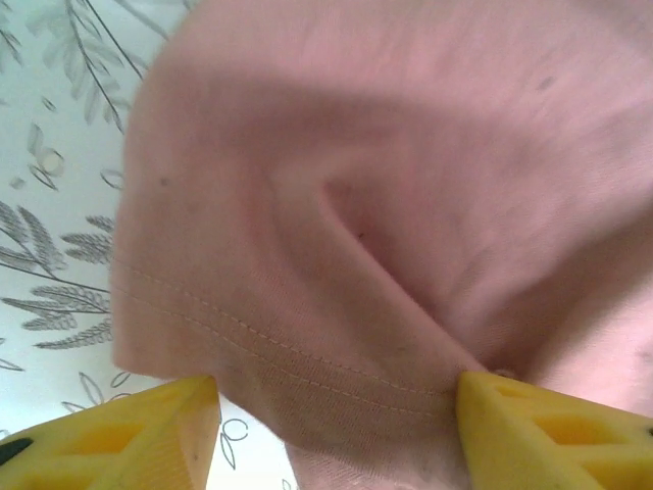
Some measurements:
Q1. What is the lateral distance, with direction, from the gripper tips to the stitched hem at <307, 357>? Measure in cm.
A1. 0.7 left

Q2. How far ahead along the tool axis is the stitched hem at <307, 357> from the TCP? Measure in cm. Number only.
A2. 0.5

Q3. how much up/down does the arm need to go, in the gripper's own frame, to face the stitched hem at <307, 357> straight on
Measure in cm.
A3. 0.6 up

